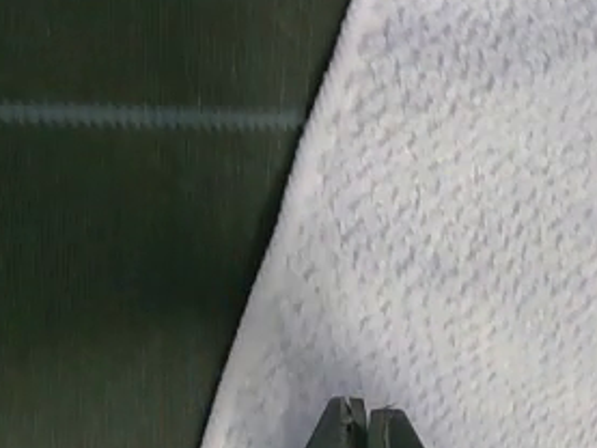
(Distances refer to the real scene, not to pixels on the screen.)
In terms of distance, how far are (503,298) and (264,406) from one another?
59mm

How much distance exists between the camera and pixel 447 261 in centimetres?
18.2

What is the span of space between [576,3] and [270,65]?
0.216ft

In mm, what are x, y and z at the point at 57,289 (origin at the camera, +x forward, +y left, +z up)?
(158, 43, -12)

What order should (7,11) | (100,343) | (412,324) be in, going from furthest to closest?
(412,324)
(100,343)
(7,11)

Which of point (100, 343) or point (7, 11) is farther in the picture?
point (100, 343)

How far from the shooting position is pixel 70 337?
16.1 centimetres

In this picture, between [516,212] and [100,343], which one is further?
[516,212]

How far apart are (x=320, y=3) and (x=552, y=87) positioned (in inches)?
2.14

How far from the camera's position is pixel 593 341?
20.4 cm

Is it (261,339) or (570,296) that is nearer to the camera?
(261,339)

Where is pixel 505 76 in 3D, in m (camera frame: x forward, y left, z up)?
(0.173, -0.042, 0.030)

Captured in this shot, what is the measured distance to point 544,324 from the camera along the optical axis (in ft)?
0.644

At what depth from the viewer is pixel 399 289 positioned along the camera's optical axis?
180 millimetres

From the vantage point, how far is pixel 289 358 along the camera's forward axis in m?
0.177

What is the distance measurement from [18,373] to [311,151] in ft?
0.225

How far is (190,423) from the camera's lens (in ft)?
0.572

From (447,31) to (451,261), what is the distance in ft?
0.159

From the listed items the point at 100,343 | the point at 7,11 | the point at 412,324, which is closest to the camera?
the point at 7,11

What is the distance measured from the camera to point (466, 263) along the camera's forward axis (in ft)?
0.605

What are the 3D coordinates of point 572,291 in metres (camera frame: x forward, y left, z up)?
(0.197, -0.065, -0.016)

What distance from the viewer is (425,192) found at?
176 millimetres
